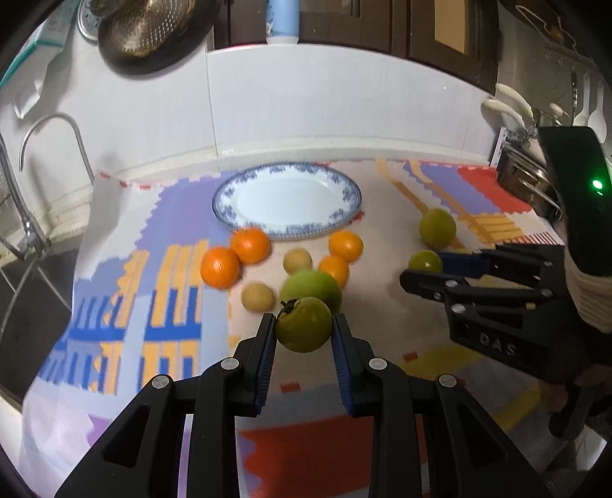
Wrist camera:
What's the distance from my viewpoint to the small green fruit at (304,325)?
10.5 cm
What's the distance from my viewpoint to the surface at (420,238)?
28.0 cm
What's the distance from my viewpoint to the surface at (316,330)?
10.5 cm
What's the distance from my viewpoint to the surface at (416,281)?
15.4 cm
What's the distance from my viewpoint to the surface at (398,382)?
6.6 cm
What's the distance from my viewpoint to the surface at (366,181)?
39.2 cm
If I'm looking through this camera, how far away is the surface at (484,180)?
45.1 cm
